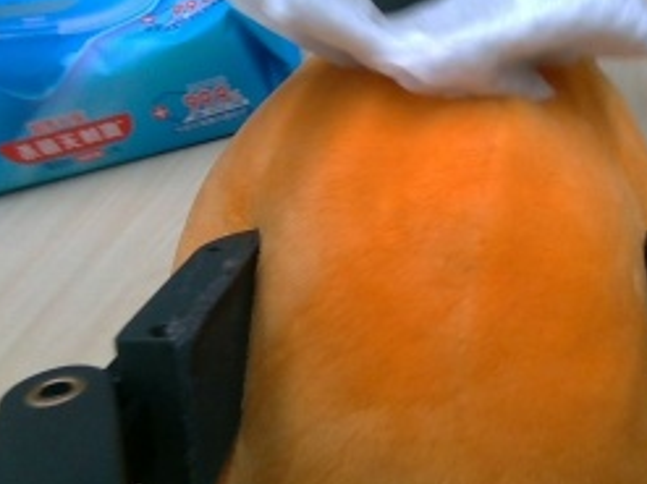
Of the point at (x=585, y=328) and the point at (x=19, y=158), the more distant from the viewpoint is the point at (x=19, y=158).
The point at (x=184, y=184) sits 277mm from the camera.
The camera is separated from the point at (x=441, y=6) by 79mm.
